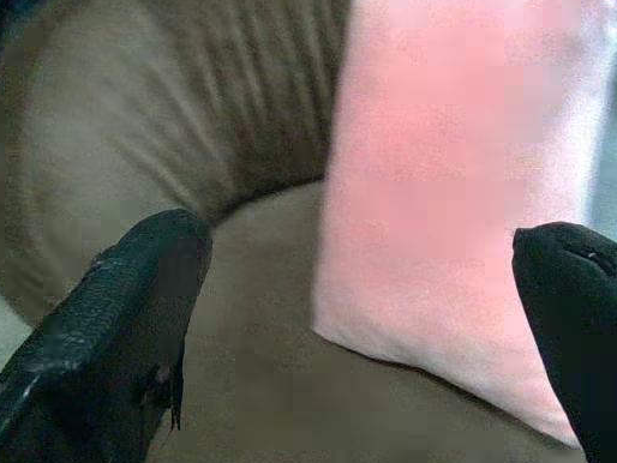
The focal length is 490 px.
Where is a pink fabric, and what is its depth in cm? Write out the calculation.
Location: (475, 77)
Edges: (331, 162), (588, 187)
Size in the image = sqrt((588 - 331)^2 + (187 - 162)^2) = 258 px
Real size: about 23.3 cm
Depth = focal length * real size / size in the image = 490 * 23.3 / 258 = 44.3 cm
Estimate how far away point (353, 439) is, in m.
0.47
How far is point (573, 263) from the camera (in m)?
0.08
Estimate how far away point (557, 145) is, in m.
0.40
